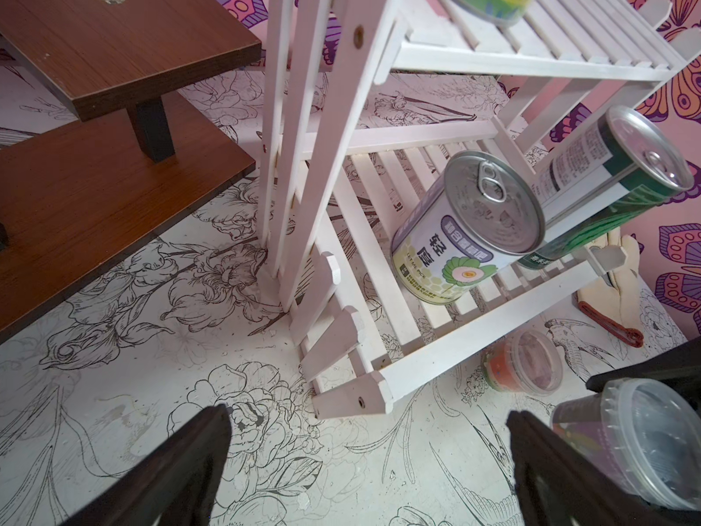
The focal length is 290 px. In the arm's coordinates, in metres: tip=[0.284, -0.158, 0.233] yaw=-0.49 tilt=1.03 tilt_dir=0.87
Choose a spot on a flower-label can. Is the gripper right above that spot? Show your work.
Flower-label can: at (474, 225)
Spot straight below the gripper: (292, 436)
Gap right in the picture ≈ 0.066 m
Gap up in the picture ≈ 0.094 m
Picture right, in the arm's axes = (cos(yaw), sin(yaw)) = (cos(-0.49), sin(-0.49)) = (0.882, -0.471)
Picture up, in the arm's axes = (-sin(yaw), cos(yaw)) = (0.471, 0.882)
Move = gap right × picture right + gap up × picture up = 0.066 × (0.882, -0.471) + 0.094 × (0.471, 0.882) = (0.102, 0.052) m
New position = tip + move = (0.284, -0.158) + (0.102, 0.052) = (0.386, -0.106) m
Length of the move = √(0.102² + 0.052²) = 0.114 m
Lined up (within 0.02 m)? 0.114 ≥ 0.02, so no
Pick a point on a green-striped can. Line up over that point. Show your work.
Green-striped can: at (614, 172)
Spot straight below the gripper: (292, 436)
Gap right in the picture ≈ 0.172 m
Gap up in the picture ≈ 0.144 m
Picture right, in the arm's axes = (cos(yaw), sin(yaw)) = (cos(-0.49), sin(-0.49)) = (0.882, -0.471)
Picture up, in the arm's axes = (-sin(yaw), cos(yaw)) = (0.471, 0.882)
Move = gap right × picture right + gap up × picture up = 0.172 × (0.882, -0.471) + 0.144 × (0.471, 0.882) = (0.220, 0.046) m
New position = tip + move = (0.284, -0.158) + (0.220, 0.046) = (0.504, -0.112) m
Length of the move = √(0.220² + 0.046²) = 0.225 m
Lined up to begin with (within 0.02 m)? 0.225 ≥ 0.02, so no
